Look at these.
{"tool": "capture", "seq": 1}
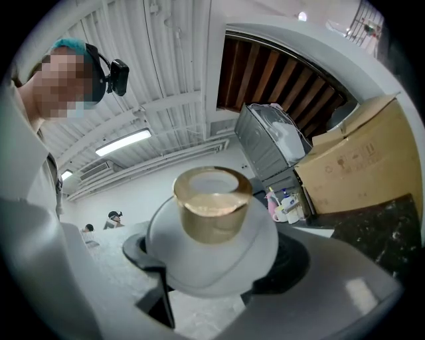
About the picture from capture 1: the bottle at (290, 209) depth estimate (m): 0.40
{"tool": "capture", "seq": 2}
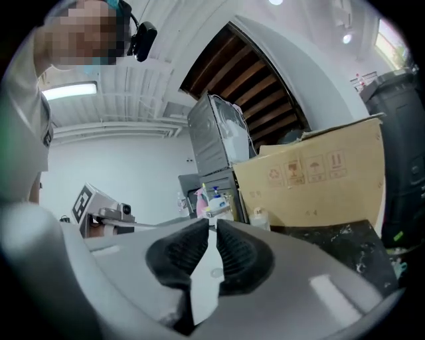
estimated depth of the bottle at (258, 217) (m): 0.30
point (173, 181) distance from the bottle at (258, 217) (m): 2.29
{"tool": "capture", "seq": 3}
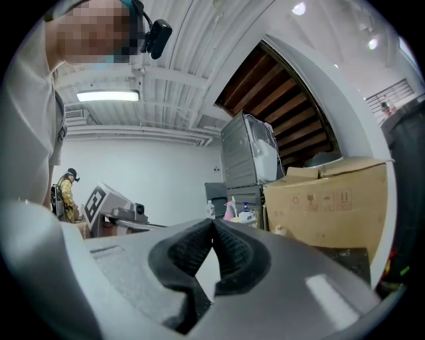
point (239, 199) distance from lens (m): 1.04
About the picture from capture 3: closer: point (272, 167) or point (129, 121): point (272, 167)
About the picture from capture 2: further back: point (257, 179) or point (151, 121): point (151, 121)
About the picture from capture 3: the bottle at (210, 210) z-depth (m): 0.86
